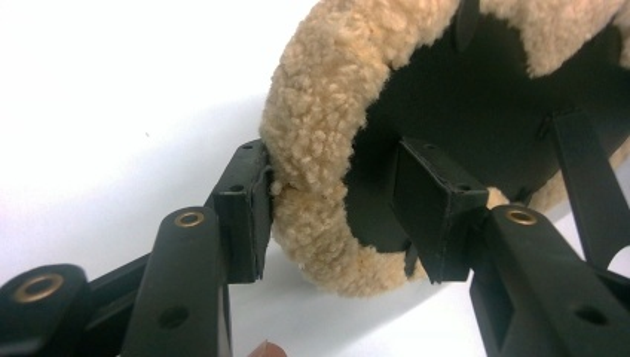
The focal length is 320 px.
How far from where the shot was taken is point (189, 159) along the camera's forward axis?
0.173 m

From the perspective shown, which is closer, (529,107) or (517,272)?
(517,272)

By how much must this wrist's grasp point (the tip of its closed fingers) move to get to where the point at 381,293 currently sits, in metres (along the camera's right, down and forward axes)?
(0.022, 0.054, 0.044)

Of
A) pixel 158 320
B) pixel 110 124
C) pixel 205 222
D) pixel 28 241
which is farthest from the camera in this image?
pixel 110 124

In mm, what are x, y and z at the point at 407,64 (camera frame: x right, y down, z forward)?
(27, -33, 94)

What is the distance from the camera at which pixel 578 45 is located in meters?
0.126

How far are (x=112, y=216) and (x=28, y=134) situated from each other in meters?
0.059

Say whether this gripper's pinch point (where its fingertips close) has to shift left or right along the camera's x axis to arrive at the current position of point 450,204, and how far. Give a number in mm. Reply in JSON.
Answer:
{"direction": "right", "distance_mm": 23}

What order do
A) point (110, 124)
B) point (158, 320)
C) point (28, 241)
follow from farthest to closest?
point (110, 124), point (28, 241), point (158, 320)

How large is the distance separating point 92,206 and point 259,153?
0.102m

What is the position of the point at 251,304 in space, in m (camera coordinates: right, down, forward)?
(-0.030, 0.059, 0.150)

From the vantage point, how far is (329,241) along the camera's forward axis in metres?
0.112

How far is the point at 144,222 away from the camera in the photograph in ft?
0.500

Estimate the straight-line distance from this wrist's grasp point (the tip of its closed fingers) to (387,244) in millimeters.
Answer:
45

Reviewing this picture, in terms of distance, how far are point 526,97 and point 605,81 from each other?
0.201 feet

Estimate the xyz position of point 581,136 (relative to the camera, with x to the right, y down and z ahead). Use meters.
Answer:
(0.129, -0.021, 0.155)

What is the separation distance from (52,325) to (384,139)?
91 millimetres

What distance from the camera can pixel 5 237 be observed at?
5.26 inches

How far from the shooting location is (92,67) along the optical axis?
0.594 feet

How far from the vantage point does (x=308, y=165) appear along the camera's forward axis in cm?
9.5

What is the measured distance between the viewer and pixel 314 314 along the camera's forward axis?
15.7 cm

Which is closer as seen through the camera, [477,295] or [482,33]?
[477,295]

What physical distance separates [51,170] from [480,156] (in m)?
0.199

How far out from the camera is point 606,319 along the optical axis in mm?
50

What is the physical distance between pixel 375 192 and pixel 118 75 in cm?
16.3

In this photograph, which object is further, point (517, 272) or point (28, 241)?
point (28, 241)

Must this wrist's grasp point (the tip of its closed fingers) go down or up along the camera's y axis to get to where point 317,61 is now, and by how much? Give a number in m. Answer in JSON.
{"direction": "up", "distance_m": 0.033}
